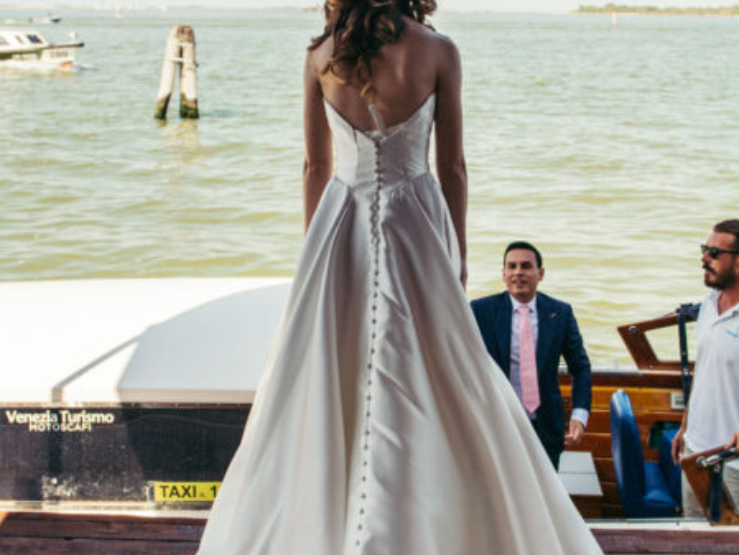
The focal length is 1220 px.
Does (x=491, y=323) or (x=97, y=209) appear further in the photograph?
(x=97, y=209)

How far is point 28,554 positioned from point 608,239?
1597 cm

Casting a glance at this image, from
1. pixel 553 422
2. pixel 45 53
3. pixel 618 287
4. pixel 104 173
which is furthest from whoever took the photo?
pixel 45 53

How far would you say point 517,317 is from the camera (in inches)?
193

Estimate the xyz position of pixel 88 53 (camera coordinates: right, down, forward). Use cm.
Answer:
(-1727, -1375, 7533)

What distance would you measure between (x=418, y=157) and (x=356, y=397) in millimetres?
556

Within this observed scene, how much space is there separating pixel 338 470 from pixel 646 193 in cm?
2079

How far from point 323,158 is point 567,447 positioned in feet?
8.20

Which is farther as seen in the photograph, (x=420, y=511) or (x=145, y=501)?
(x=145, y=501)

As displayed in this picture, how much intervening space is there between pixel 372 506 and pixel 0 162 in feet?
87.1

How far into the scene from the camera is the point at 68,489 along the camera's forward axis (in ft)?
18.5

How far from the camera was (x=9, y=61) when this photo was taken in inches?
2039

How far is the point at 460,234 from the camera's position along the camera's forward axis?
2.88 meters

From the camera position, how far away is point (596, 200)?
72.4ft

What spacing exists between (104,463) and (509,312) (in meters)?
2.02

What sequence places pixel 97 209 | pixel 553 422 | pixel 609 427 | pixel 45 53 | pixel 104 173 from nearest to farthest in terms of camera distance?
pixel 553 422 → pixel 609 427 → pixel 97 209 → pixel 104 173 → pixel 45 53

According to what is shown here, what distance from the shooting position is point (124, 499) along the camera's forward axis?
5595 mm

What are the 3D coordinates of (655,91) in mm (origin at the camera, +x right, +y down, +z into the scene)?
(10674, -6930, 45254)

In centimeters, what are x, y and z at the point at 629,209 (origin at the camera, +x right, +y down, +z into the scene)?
(455, -118, 2123)

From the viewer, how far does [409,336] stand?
2.65 meters

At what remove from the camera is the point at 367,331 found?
2682 mm

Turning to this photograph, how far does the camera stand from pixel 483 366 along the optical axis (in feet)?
8.88
